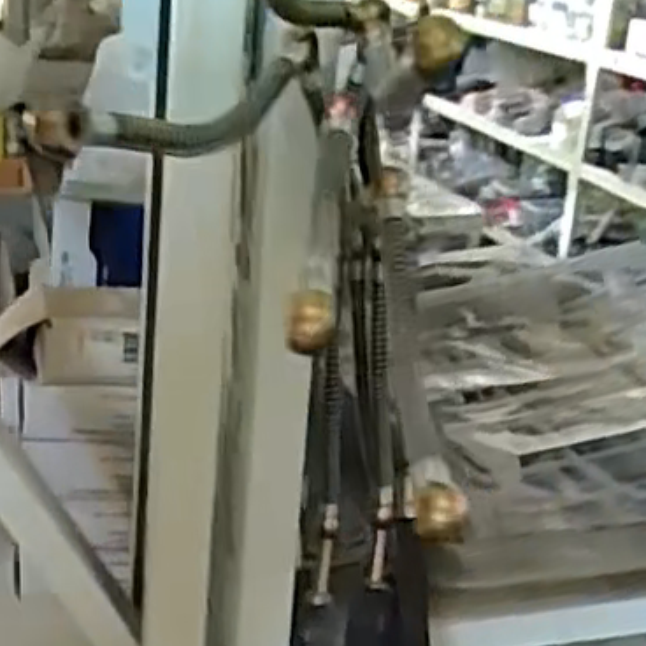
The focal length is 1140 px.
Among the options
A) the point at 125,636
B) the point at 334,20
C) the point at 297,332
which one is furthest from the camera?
the point at 125,636

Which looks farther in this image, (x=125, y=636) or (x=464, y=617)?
(x=464, y=617)

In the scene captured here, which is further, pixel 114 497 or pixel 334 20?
pixel 114 497

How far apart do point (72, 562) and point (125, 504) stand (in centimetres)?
11.1

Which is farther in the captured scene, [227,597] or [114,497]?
[114,497]

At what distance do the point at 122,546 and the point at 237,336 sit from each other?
152 mm

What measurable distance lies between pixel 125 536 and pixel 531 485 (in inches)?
7.89

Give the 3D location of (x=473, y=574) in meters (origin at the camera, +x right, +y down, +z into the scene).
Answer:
(0.074, 0.125, 0.563)

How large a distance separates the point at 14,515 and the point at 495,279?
1.460 feet

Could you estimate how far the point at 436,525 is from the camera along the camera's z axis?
0.273m

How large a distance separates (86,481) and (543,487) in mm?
223

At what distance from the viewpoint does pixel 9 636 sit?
53.2 cm

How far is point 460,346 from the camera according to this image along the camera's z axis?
70.5cm

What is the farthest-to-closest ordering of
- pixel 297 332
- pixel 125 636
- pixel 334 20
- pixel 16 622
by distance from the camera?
1. pixel 16 622
2. pixel 125 636
3. pixel 334 20
4. pixel 297 332

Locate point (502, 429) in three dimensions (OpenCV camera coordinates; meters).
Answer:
(0.088, 0.052, 0.558)

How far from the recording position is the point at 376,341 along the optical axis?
487 mm

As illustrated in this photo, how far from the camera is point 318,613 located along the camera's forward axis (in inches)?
19.72

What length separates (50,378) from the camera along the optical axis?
1.728 ft

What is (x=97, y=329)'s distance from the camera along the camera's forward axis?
20.43 inches

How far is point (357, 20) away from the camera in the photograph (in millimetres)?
365

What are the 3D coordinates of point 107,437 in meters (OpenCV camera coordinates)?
(-0.103, 0.055, 0.545)

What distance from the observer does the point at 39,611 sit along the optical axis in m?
0.550

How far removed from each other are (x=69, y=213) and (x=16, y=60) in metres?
0.613
